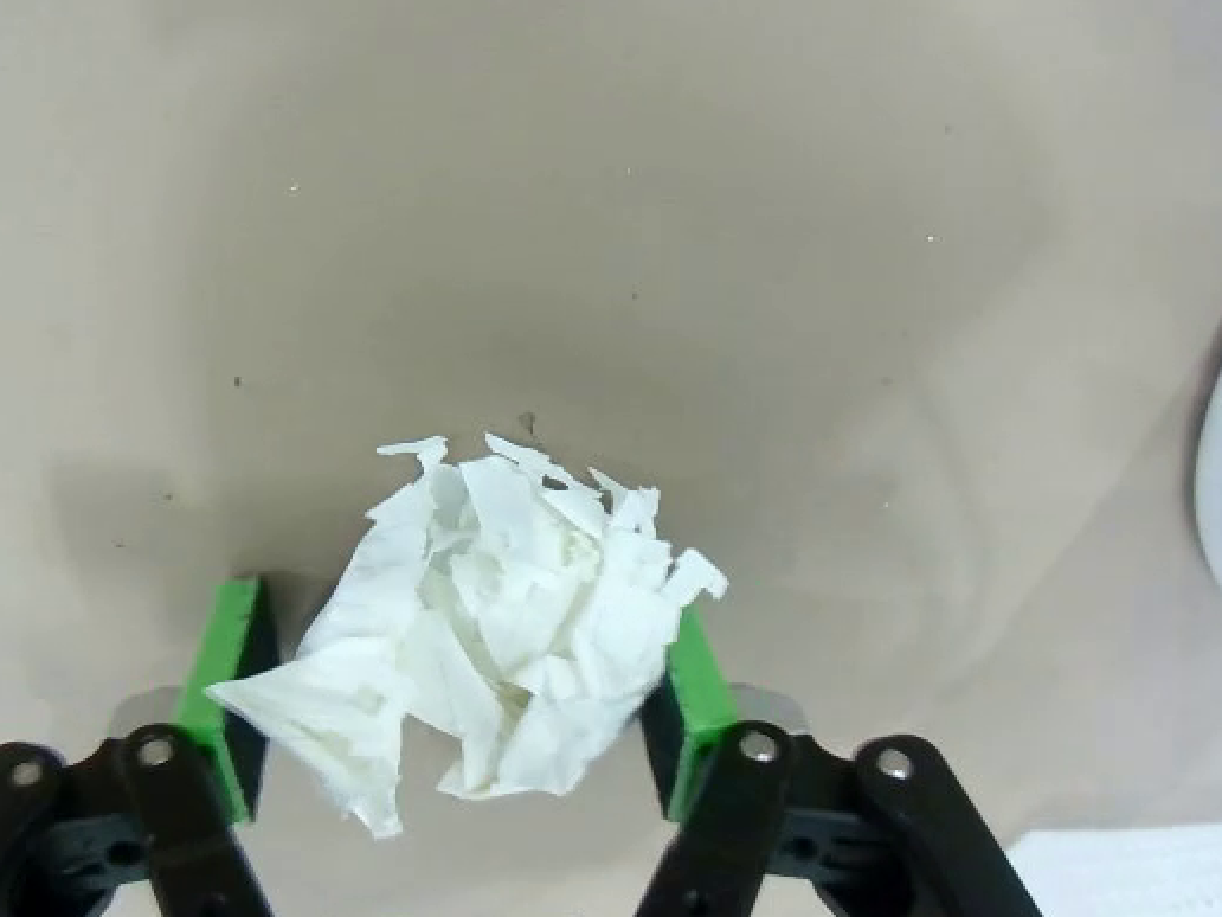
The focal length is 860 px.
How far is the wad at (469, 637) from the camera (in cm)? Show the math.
True size ≈ 6.0 cm
Edge pixels: (343, 807), (583, 484)
Size in the image = √((583 − 343)² + (807 − 484)²) = 402 px
Depth = focal length × true size / size in the image = 860 × 6.0 / 402 = 12.8 cm
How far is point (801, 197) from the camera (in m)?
0.109
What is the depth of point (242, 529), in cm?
13.6
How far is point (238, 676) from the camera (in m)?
0.116
